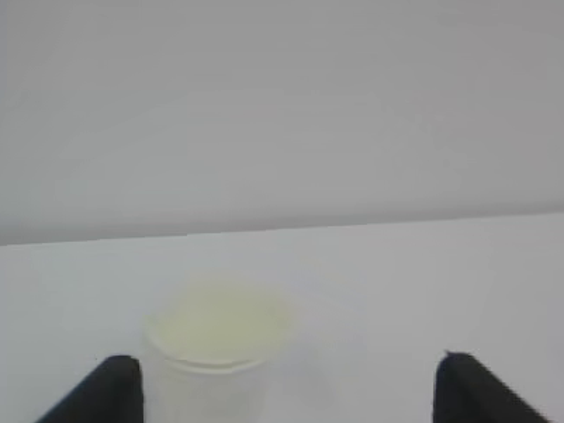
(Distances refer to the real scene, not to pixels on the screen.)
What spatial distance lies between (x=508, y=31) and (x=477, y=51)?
31 mm

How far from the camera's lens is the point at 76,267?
51.3 centimetres

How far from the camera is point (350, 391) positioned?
16.75 inches

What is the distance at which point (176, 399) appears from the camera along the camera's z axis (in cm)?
32.2

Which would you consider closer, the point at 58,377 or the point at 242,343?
the point at 242,343

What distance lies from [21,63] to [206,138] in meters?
0.149

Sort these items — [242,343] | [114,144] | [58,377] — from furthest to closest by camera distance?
[114,144], [58,377], [242,343]

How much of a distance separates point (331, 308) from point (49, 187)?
243 mm

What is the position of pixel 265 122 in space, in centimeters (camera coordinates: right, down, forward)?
(-1.4, -7.4, 57.8)

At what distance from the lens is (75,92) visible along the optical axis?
518mm

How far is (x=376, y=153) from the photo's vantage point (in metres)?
0.627

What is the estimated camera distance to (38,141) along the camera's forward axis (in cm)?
52.9

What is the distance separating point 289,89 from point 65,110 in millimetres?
176

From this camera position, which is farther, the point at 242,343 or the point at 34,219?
the point at 34,219

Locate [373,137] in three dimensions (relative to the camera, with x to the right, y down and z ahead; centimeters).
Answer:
(8.1, -6.6, 61.6)

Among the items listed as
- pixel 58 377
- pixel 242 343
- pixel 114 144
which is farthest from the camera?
pixel 114 144

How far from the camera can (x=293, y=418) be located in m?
0.400

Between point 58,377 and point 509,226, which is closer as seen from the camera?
point 58,377

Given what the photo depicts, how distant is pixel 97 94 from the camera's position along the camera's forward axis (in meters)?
0.524

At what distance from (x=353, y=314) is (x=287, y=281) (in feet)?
0.193

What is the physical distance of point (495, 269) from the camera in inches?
22.92

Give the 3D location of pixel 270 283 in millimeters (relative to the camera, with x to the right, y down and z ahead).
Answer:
(-9, 55, 523)

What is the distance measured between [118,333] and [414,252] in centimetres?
26.6
